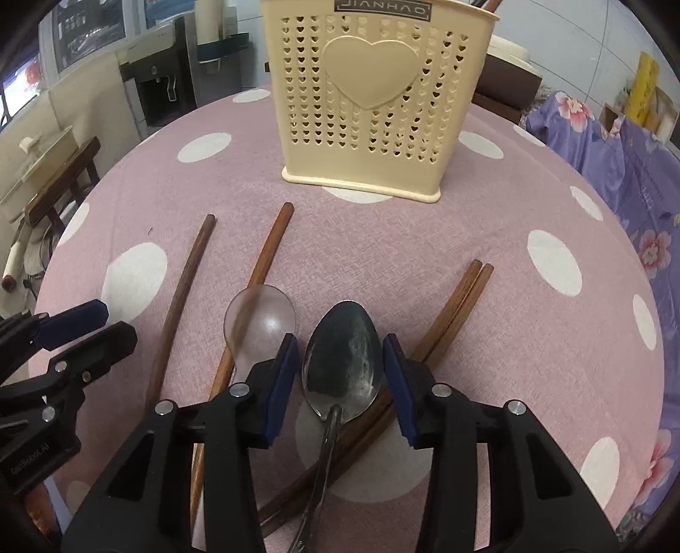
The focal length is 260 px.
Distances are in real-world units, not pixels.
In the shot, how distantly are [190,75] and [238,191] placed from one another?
2.475 ft

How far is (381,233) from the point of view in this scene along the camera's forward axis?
0.174 metres

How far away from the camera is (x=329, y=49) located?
111 millimetres

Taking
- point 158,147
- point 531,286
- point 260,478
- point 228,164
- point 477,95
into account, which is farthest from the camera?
point 477,95

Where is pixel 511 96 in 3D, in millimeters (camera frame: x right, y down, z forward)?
(440, -456, 443)

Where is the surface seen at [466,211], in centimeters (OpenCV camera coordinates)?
(10.4, -5.2, 19.3)

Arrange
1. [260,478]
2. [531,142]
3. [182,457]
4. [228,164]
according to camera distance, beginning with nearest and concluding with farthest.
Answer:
[182,457] → [260,478] → [228,164] → [531,142]

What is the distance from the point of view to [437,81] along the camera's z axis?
0.379 ft

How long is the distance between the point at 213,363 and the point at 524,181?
34.3 cm

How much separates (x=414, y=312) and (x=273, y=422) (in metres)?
0.096

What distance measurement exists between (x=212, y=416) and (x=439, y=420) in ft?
0.225

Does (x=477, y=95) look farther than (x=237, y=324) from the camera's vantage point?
Yes

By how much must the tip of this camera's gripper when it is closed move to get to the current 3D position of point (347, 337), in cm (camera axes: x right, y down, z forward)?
(0.2, -0.9, -1.7)

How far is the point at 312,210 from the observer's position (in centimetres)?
18.4

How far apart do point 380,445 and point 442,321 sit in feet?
0.237

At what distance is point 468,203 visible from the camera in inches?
7.83

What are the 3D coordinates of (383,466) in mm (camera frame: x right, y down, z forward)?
(20, 87, 94)

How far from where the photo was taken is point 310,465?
0.309 ft

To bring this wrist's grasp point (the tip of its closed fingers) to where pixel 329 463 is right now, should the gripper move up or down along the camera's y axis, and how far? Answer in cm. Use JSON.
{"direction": "down", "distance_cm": 4.6}

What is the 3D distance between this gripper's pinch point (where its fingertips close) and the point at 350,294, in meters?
0.031

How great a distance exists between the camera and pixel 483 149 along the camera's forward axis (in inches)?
10.50

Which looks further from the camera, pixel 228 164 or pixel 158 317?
pixel 228 164

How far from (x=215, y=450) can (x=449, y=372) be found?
0.373ft

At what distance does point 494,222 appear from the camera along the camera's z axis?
0.188m

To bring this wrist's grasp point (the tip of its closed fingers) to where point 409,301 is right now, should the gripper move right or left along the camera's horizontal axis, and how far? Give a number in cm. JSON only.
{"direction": "right", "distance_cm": 3.8}

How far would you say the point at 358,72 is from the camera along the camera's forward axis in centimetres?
12.1

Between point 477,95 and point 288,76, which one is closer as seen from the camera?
point 288,76
